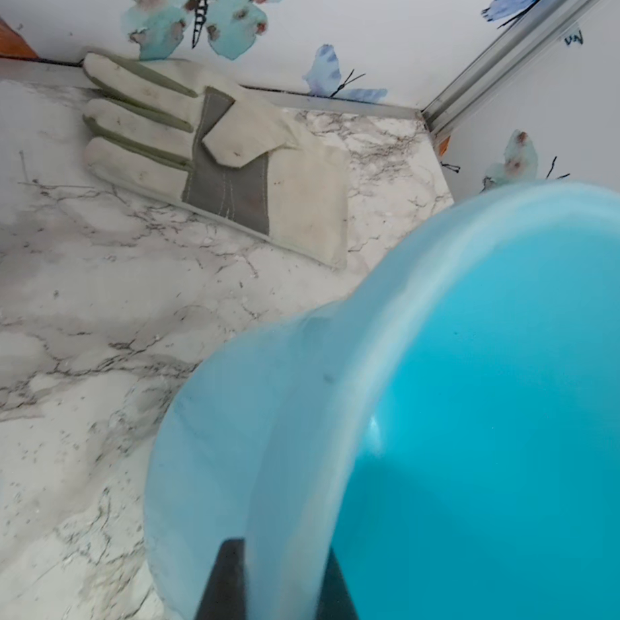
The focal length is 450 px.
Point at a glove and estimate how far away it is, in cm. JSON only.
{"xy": [193, 141], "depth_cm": 37.6}
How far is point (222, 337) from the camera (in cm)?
34.2
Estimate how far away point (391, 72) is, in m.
0.523
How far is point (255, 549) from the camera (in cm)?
6.8
